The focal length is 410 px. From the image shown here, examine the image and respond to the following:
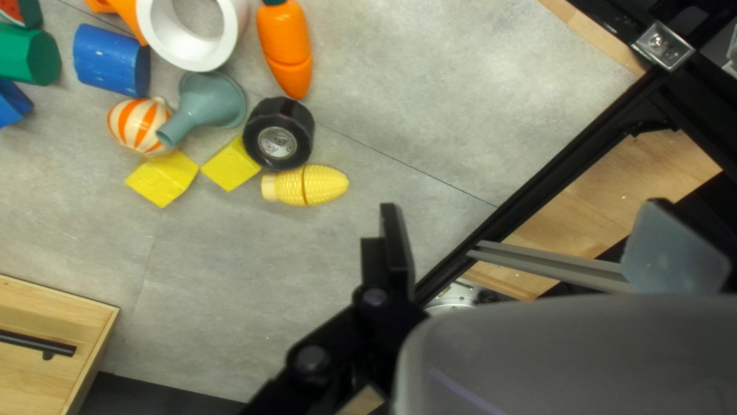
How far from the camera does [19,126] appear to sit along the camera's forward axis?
375 mm

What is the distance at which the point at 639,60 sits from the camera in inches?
12.35

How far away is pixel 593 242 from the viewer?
44.6cm

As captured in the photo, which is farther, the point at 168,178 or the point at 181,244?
the point at 181,244

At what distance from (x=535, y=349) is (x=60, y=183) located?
489 mm

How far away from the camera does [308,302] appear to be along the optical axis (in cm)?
55.3

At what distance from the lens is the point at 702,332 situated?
7.4cm

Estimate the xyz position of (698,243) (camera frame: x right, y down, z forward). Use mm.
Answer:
(97, 9, 121)

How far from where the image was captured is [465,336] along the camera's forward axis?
0.249 feet

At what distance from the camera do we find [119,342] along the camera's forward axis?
0.652 metres

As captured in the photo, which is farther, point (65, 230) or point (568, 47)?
point (65, 230)

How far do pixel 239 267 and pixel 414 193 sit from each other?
0.788 feet

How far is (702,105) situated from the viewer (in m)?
0.280

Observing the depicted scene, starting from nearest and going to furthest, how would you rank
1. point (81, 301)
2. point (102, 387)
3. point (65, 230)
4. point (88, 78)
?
point (88, 78) → point (65, 230) → point (81, 301) → point (102, 387)

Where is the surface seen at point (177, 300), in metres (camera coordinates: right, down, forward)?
(-0.255, 0.121, 0.561)

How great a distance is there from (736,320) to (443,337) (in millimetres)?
54

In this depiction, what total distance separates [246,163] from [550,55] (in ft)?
0.842

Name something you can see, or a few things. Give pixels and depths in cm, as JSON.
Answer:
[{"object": "corn", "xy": [307, 185], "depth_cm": 36.7}]
